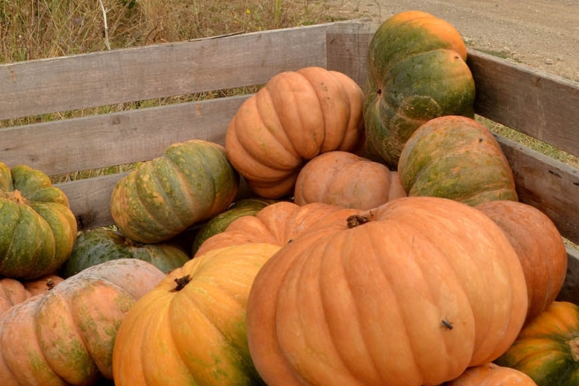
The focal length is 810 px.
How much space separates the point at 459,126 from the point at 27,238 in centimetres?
161

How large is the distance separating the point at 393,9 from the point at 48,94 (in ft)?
25.7

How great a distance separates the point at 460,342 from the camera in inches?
67.4

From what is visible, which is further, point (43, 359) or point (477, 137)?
point (477, 137)

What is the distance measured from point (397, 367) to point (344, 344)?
117 mm

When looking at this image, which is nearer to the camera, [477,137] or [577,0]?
[477,137]

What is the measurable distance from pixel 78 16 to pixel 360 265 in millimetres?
4570

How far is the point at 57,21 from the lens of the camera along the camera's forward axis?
5340mm

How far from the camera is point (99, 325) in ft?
7.77

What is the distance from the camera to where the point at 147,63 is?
351cm

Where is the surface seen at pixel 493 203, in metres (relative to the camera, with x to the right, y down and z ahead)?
(0.65, 0.03, 2.64)

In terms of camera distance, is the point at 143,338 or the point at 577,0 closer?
the point at 143,338

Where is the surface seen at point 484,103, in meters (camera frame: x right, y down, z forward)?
(0.79, -0.36, 3.33)

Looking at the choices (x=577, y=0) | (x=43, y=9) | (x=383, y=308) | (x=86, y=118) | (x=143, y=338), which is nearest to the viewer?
(x=383, y=308)

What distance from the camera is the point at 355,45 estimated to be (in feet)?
12.7

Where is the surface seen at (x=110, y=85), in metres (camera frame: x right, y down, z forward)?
(-0.77, -0.46, 3.45)

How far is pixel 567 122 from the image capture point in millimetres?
2862

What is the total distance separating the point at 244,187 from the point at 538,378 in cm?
180

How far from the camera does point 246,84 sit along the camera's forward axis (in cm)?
376

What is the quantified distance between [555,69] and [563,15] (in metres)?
3.18

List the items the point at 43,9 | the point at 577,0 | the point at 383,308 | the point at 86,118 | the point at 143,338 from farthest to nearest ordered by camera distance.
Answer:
the point at 577,0 → the point at 43,9 → the point at 86,118 → the point at 143,338 → the point at 383,308

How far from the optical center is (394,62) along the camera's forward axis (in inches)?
130

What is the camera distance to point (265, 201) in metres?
3.55
